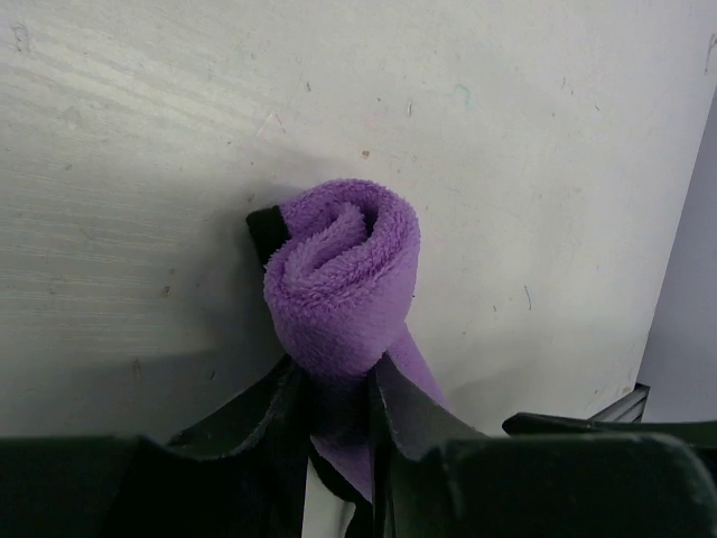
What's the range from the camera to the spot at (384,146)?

17 cm

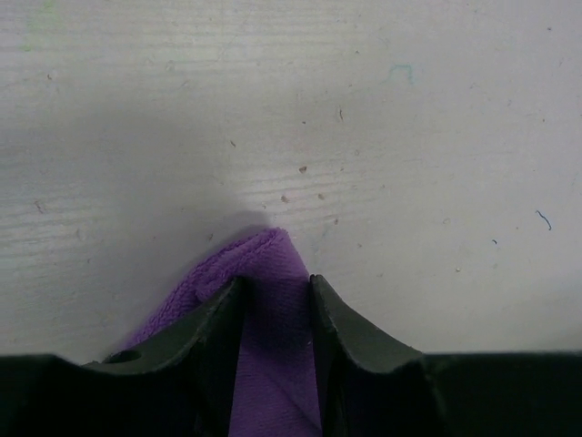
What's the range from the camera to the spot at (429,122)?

18 cm

